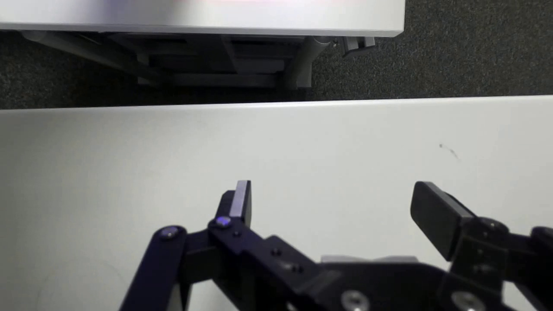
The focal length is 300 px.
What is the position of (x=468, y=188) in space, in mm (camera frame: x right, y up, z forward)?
(168, -28, 253)

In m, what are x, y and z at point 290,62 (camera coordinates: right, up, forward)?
(0.061, 0.311, 0.997)

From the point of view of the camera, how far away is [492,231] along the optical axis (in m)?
0.108

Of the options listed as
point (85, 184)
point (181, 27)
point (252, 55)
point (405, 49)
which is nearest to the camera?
point (85, 184)

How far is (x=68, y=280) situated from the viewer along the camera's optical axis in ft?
0.818

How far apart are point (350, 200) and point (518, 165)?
0.146 meters

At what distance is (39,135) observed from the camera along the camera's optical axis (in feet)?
0.762

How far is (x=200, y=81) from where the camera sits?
1.097 meters

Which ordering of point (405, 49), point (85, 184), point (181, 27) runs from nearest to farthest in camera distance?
point (85, 184) < point (181, 27) < point (405, 49)

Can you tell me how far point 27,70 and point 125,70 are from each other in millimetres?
594

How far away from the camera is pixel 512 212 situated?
25.7 cm

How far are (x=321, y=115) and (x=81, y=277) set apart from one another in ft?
0.795

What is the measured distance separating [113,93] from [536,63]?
1704mm

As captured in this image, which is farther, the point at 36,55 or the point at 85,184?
the point at 36,55

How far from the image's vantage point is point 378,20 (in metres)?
0.377

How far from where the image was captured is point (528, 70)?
122.0cm

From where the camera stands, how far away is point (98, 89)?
1134 mm

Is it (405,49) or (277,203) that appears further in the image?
(405,49)

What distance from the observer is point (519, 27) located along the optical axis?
1194 mm

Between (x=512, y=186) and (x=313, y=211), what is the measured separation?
0.566 feet

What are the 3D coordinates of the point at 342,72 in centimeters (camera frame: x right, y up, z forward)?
(27.7, 32.4, 115.7)

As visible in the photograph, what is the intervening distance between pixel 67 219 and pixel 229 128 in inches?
6.01

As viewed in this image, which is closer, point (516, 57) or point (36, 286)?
point (36, 286)
